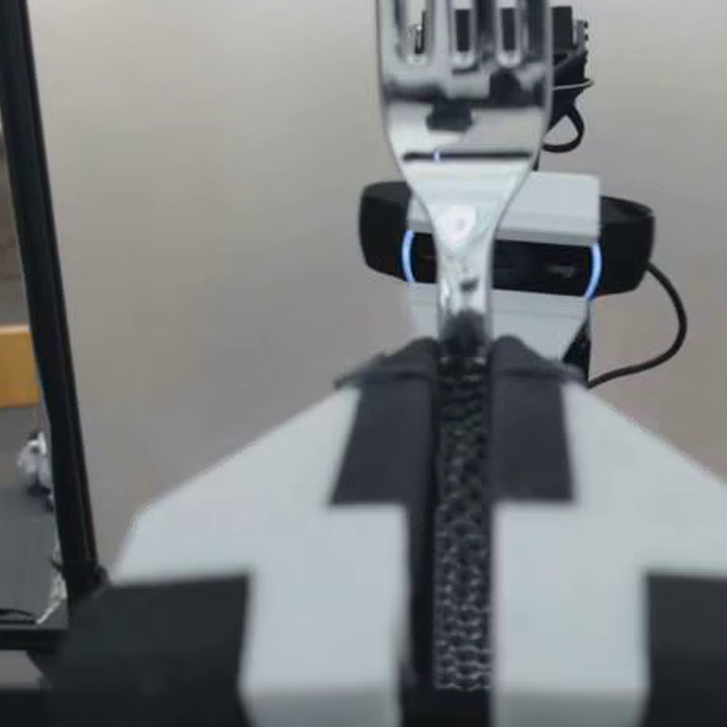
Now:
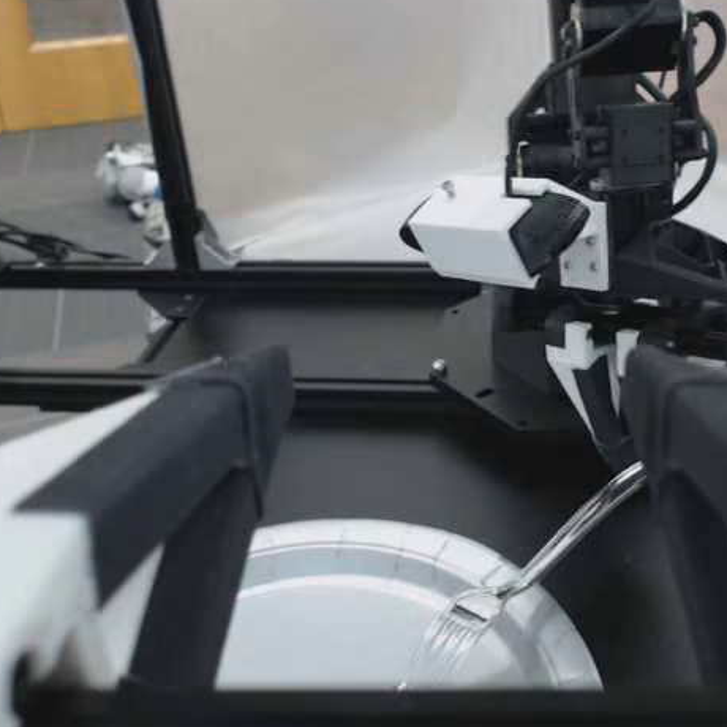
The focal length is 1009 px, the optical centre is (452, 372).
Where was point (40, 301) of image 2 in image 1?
out of view
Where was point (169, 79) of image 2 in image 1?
[78, 440]
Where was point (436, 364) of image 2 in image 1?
out of view
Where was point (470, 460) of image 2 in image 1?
out of view
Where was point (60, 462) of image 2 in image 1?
on the gripper
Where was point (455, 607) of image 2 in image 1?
out of view
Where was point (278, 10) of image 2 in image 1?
[193, 372]
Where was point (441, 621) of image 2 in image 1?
out of view
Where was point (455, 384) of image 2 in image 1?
out of view
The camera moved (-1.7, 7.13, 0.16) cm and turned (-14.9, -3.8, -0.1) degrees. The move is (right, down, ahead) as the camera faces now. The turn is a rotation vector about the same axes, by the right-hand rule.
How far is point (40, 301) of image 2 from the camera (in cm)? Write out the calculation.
Same point in image 1: out of view, so can't triangulate
Depth: about 228.5 cm
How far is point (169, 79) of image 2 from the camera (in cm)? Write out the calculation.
Same point in image 1: (78, 440)
Lens distortion: small
Without the rotation = (78, 440) rotated by (14.9, 3.8, 0.1) degrees = (147, 176)
Parallax in y = 176 - 79 = 97 px
Pixels from centre = 176 - 372 = -196 px
Depth = (focal length * move down - pixels from centre * move ahead) / parallax = (1009 * 7.13 - (-196) * 0.16) / 97 = (7194.17 - (-31.36)) / 97 = 7225.53 / 97 = 74.5 cm
